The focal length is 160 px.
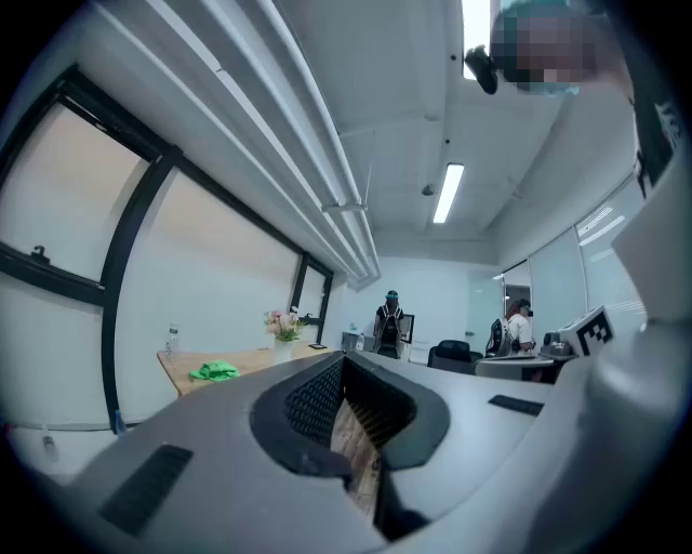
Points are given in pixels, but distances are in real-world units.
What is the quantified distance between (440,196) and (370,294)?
7.953 ft

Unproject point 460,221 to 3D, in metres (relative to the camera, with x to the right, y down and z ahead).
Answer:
(2.688, -1.228, 3.241)

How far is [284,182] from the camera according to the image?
1.188 m

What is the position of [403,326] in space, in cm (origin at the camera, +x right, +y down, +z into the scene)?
(100.9, 89.4, 261.7)

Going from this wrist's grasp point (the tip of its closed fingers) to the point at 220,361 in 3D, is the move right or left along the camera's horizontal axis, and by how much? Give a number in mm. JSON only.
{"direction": "left", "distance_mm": 540}

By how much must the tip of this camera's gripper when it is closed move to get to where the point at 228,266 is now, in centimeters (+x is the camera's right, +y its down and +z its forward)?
(-94.3, -11.1, 104.4)

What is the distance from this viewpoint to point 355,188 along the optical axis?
3.928 feet

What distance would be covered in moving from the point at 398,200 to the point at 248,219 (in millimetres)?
2809

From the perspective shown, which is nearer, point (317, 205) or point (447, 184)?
point (317, 205)

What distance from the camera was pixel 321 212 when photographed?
1.588 metres

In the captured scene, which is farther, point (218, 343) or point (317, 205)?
point (317, 205)

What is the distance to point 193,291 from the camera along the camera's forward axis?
0.881 metres

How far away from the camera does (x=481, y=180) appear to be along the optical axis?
2.056 m

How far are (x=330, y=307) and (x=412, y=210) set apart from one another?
263.7 cm

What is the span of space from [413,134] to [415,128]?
100mm

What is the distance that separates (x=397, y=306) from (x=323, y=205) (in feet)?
5.812

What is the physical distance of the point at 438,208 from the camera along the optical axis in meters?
2.318

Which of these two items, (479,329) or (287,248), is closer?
(287,248)

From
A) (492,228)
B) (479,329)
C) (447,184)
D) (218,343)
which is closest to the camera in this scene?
(218,343)

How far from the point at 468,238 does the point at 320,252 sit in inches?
141.17

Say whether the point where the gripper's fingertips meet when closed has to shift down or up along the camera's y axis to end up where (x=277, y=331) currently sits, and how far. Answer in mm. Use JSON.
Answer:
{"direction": "down", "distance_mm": 170}

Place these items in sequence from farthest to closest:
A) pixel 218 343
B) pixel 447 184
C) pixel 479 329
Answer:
1. pixel 479 329
2. pixel 447 184
3. pixel 218 343

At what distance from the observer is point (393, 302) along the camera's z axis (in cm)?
237.7

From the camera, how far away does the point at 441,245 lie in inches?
138.12

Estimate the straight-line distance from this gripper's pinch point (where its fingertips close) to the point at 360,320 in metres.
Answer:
3.599

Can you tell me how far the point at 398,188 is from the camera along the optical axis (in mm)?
2743

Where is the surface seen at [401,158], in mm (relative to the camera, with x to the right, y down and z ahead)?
(873, -1769, 2117)
